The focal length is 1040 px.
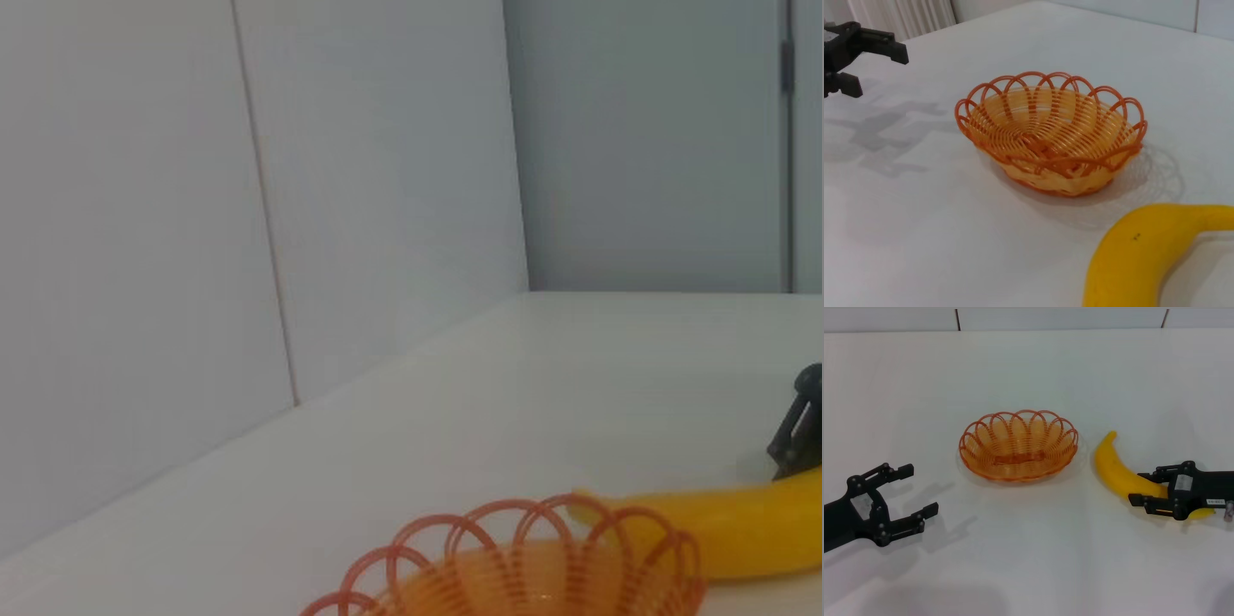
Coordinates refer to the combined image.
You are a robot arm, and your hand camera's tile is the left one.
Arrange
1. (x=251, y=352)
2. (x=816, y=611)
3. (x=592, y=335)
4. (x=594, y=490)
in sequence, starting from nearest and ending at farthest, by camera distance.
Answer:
(x=816, y=611)
(x=594, y=490)
(x=251, y=352)
(x=592, y=335)

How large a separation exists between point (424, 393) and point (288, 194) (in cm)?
16.9

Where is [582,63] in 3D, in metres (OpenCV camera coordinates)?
(0.154, -0.221, 0.953)

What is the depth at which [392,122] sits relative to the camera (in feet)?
2.680

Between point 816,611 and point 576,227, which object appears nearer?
point 816,611

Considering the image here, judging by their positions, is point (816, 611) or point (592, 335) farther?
point (592, 335)

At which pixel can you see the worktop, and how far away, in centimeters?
(545,377), 74.5 centimeters

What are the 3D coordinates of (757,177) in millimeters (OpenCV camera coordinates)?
(296, -111, 907)

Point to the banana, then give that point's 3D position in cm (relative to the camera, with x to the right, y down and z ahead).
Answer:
(749,533), at (13.9, 9.3, 43.2)

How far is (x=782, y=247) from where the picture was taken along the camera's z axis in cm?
91.2

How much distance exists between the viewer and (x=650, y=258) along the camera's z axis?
970mm

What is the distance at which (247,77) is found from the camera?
67.9cm

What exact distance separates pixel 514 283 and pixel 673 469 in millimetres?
452

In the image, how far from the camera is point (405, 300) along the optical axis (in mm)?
845

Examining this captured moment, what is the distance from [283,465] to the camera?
2.087ft

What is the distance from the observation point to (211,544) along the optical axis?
0.537 metres

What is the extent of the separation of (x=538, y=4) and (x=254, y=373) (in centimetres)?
46.7

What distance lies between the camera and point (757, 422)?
61.5cm

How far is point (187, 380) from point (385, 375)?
194mm
